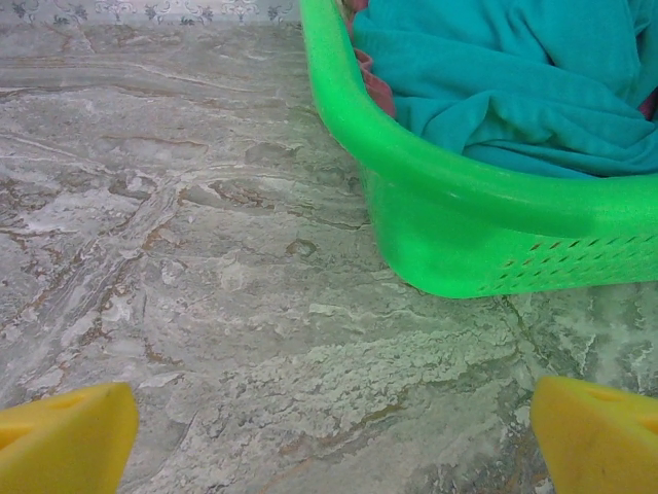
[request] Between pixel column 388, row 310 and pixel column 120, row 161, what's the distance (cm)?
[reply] 17.9 centimetres.
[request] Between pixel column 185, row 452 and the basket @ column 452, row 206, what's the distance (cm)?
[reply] 12.3 centimetres.
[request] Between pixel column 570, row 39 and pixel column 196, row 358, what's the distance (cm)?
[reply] 23.7 centimetres.
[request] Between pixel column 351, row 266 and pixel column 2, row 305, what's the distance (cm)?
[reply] 15.5 centimetres.
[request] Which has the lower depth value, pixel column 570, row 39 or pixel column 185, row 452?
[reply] Pixel column 185, row 452.
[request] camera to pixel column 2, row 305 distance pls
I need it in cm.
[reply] 17.3 centimetres.
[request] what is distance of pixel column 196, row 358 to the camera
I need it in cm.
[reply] 16.2 centimetres.
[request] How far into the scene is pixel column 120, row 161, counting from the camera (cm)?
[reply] 23.6 centimetres.
